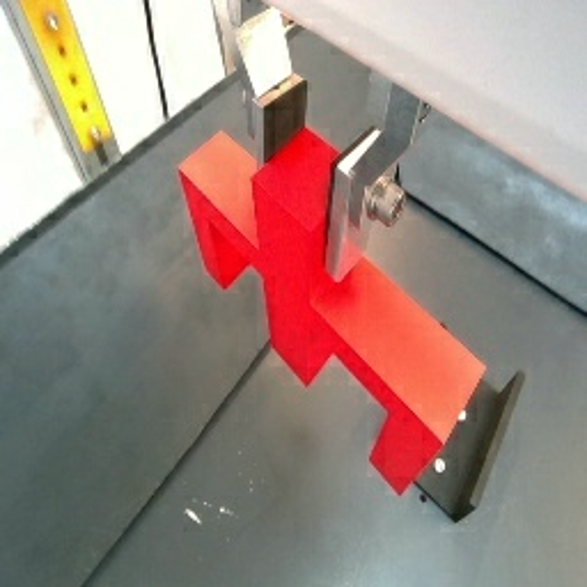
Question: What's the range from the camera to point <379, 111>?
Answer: 4.1 in.

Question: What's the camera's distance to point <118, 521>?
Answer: 12.8 in.

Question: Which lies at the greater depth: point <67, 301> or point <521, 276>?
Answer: Point <521, 276>.

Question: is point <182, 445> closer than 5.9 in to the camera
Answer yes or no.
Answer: No.

